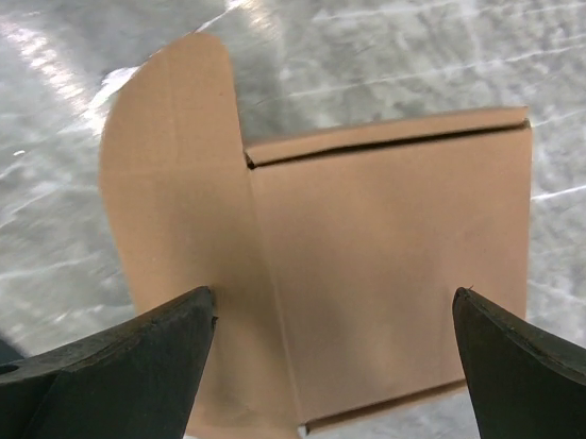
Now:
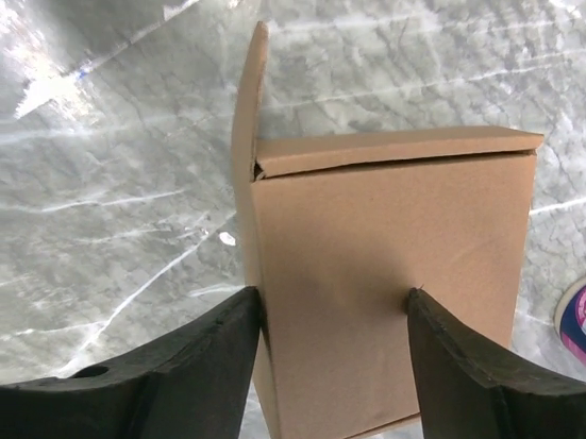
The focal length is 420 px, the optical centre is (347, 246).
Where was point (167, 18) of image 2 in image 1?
[229, 10]
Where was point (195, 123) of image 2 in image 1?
[252, 107]
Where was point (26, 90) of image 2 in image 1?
[105, 79]
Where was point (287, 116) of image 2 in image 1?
[337, 99]
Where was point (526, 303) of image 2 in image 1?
[568, 283]
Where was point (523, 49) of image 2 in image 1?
[558, 30]
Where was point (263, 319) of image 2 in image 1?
moved
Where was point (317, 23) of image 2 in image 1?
[364, 11]
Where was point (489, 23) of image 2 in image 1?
[525, 6]
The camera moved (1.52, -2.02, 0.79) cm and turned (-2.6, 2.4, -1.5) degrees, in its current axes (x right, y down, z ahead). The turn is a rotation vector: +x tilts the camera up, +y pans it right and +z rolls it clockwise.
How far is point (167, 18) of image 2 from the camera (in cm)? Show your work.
In image 1: (229, 10)
Lens distortion: small
With the camera's turn undone = (229, 10) rotated by (2.6, -2.4, 1.5) degrees = (213, -22)
Shift in x = 213 - 167 = 46 px
Pixels from centre = 213 - 347 = -134 px
Depth = (focal length * move right - pixels from centre * move ahead) / shift = (420 * 1.52 - (-134) * 0.79) / 46 = (638.4 - (-105.86)) / 46 = 744.26 / 46 = 16.2 cm
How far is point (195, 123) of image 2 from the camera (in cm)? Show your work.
In image 1: (252, 107)
Lens distortion: small
With the camera's turn undone = (252, 107) rotated by (2.6, -2.4, 1.5) degrees = (236, 81)
Shift in y = 81 - 123 = -42 px
Pixels from centre = 81 - 246 = -165 px
Depth = (focal length * move down - pixels from centre * move ahead) / shift = (420 * (-2.02) - (-165) * 0.79) / (-42) = (-848.4 - (-130.35)) / (-42) = -718.05 / (-42) = 17.1 cm
